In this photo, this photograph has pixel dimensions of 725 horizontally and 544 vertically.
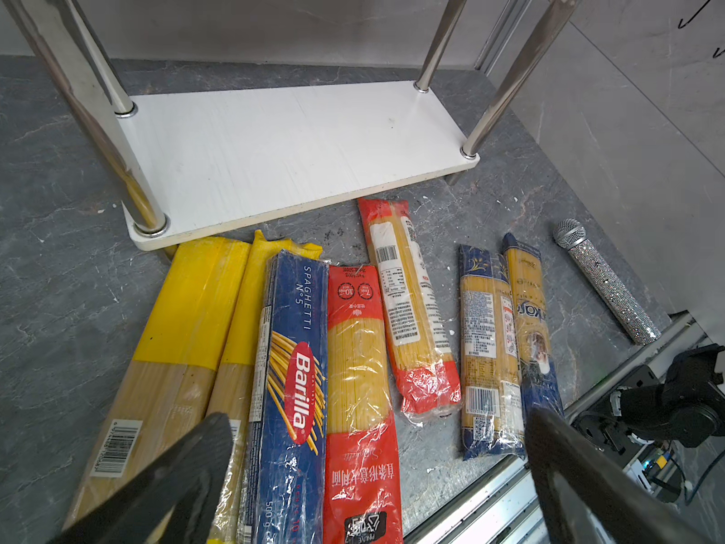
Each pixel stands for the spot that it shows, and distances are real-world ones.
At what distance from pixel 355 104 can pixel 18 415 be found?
506 millimetres

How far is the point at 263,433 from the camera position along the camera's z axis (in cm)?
27.2

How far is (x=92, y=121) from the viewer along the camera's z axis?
208mm

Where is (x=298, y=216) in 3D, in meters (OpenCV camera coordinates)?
(-0.091, -0.075, 0.444)

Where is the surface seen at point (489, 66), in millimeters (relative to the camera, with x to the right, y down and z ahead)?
(351, -531, 799)

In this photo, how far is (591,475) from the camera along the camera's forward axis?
6.7 cm

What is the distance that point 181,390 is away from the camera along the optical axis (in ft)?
0.961

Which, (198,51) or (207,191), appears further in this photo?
(198,51)

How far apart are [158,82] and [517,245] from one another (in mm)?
624

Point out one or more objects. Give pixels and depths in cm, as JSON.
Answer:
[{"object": "red-ended bag", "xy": [409, 320], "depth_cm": 38.1}, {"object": "Barilla pack", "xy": [293, 376], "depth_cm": 29.4}, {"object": "red pack", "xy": [359, 376], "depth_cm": 33.8}, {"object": "blue-ended bag", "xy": [487, 348], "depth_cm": 39.4}]

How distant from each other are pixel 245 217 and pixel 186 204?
0.199ft

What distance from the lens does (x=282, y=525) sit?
252 millimetres

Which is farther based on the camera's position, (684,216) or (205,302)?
(684,216)

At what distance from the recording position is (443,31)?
47.2cm

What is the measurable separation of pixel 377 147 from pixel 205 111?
0.234 m

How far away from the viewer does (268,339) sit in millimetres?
303

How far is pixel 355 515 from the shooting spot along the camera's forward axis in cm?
28.4

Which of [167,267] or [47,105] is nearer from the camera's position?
[167,267]
